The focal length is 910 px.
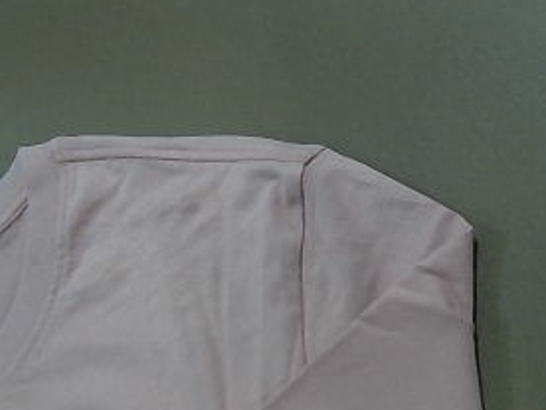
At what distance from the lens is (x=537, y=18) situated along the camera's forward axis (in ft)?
1.075

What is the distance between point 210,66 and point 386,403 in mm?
166

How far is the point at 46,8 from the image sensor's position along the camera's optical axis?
1.496 ft

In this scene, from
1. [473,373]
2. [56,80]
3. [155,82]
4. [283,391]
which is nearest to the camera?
[473,373]

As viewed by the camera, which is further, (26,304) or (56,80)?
(56,80)

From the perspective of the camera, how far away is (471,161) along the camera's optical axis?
326 millimetres

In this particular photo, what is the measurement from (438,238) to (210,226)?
0.098 m

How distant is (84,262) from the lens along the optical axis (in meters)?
0.403

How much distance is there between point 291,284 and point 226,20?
12.4 cm

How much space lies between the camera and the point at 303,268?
0.348 meters

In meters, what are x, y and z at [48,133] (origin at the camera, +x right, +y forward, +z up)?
(-0.101, 0.434, 0.032)

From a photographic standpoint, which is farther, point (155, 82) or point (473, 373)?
point (155, 82)

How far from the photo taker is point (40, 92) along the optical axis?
44.3 cm

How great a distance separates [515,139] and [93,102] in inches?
7.79

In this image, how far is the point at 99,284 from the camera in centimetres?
39.5

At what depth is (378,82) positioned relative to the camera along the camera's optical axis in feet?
1.162

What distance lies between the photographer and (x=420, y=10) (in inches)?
13.92

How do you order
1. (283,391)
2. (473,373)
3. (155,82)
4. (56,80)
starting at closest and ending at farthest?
(473,373) → (283,391) → (155,82) → (56,80)

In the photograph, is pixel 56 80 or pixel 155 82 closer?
pixel 155 82

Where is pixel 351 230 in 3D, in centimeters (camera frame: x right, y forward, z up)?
(2.9, 34.2, -1.0)

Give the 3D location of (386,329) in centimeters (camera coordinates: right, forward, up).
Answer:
(4.0, 32.3, -4.5)

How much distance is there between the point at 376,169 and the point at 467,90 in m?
0.045
